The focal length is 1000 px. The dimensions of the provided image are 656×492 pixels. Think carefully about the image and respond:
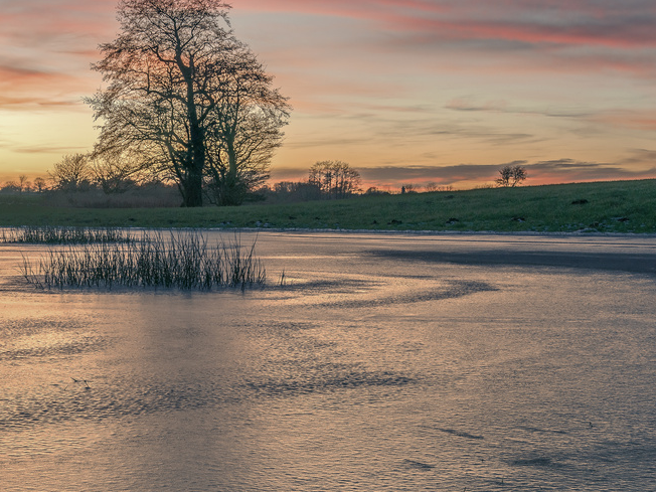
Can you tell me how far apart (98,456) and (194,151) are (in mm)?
42889

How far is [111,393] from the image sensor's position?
5995mm

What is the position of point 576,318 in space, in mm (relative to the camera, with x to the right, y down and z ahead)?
(2413, 737, 10385)

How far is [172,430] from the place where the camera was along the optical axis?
16.7 ft

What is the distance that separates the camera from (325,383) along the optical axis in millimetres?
6469

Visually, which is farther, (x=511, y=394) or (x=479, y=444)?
(x=511, y=394)

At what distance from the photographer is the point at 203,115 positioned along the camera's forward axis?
4598 cm

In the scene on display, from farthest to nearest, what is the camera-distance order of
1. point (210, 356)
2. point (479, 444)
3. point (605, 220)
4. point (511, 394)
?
point (605, 220) → point (210, 356) → point (511, 394) → point (479, 444)

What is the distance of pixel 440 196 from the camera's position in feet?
161

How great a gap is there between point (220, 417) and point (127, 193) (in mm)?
69920

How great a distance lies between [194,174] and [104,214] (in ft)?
18.4

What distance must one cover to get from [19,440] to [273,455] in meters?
1.26

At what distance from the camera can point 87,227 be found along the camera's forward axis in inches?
1476

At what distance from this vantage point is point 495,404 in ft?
19.3

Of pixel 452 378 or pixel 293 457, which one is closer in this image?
pixel 293 457

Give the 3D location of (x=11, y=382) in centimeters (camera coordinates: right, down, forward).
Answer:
(-207, 89, 627)

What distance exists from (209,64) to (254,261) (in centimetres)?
2645

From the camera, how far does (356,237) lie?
31.9 m

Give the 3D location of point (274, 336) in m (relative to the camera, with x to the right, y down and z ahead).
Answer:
(-0.48, 0.80, 8.82)

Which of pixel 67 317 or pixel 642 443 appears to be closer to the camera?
pixel 642 443

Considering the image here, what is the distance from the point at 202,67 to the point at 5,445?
134 feet

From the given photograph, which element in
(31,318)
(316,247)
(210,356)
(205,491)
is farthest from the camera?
(316,247)

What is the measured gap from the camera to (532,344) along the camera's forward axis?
27.8ft
